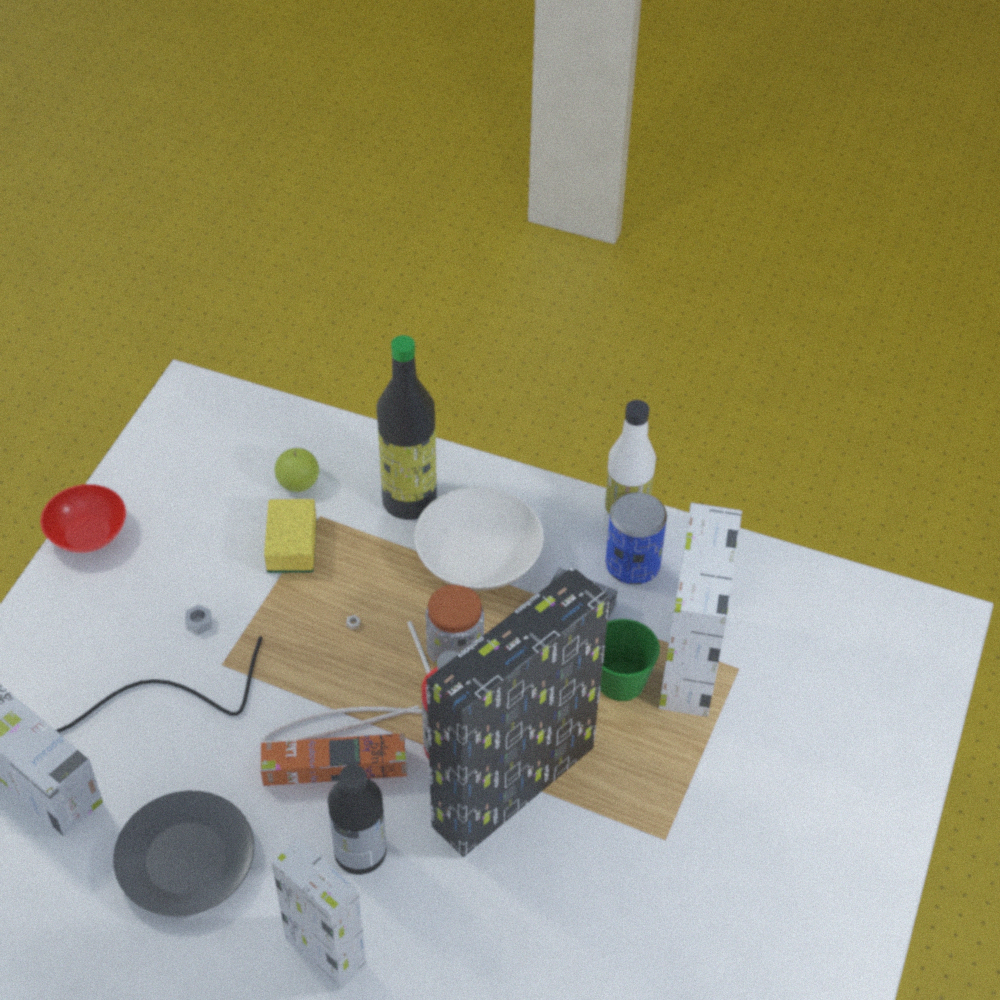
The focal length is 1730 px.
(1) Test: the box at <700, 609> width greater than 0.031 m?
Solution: yes
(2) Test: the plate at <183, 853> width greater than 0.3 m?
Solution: no
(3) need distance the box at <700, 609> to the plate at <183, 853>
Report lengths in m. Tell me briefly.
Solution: 0.67 m
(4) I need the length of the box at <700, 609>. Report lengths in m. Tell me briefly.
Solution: I make the box at <700, 609> about 0.26 m.
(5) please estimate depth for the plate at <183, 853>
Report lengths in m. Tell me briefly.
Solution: 2.02 m.
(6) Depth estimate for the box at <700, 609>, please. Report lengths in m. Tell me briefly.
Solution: It's about 2.00 m away.
